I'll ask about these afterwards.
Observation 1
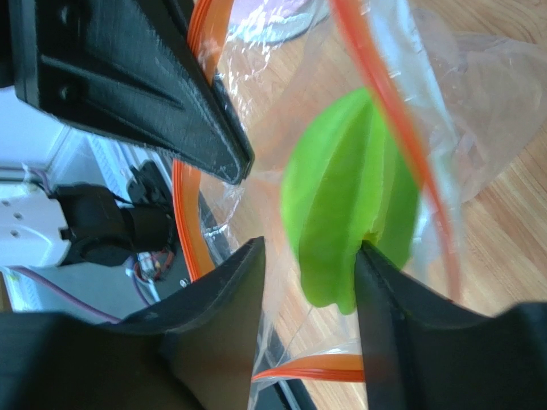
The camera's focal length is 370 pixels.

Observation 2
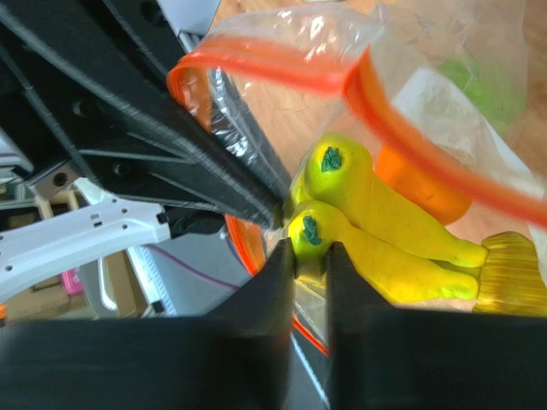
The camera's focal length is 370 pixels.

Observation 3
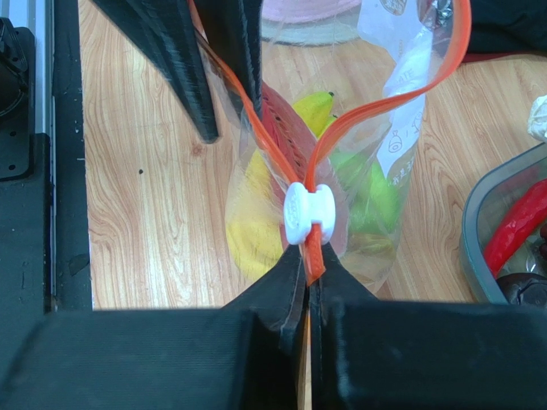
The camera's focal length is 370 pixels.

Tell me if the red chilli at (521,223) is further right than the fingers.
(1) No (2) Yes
2
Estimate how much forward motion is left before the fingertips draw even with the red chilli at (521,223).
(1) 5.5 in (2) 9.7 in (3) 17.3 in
1
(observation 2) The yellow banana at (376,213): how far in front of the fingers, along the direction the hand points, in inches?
0.4 in.
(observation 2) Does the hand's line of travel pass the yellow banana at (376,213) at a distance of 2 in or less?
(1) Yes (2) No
1
